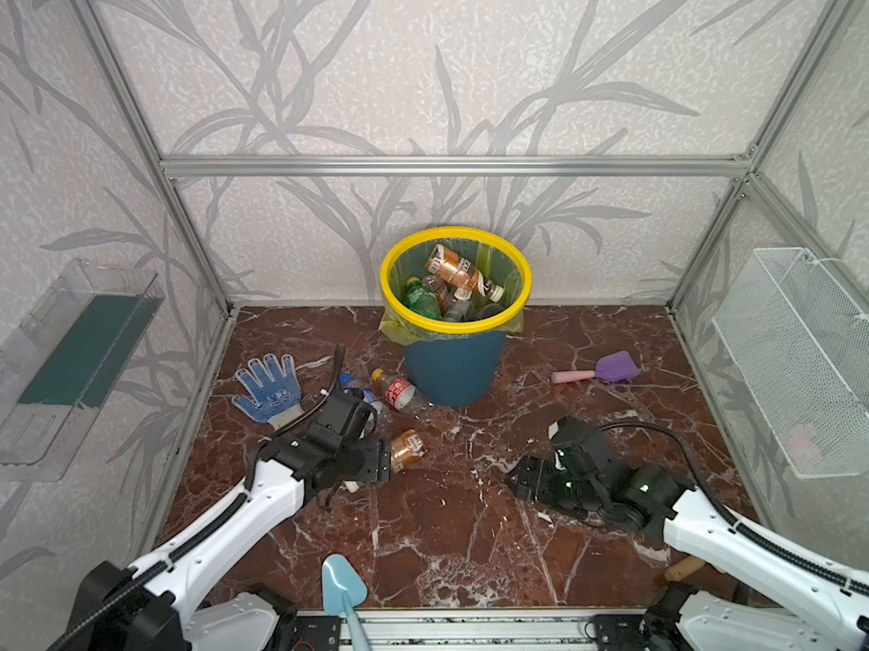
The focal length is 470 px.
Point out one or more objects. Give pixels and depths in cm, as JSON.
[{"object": "purple pink toy scoop", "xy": [614, 367], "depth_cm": 110.3}]
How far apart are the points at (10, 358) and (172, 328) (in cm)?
41.9
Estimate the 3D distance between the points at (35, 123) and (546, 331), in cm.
104.2
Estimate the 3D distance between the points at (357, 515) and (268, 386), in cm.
37.6
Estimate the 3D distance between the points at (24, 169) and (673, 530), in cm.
97.6
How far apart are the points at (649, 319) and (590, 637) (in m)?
0.78
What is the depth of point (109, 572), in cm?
42.0
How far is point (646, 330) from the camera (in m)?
1.19
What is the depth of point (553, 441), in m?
0.65
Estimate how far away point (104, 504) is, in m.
0.83
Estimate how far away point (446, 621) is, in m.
0.78
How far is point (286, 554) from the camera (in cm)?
84.3
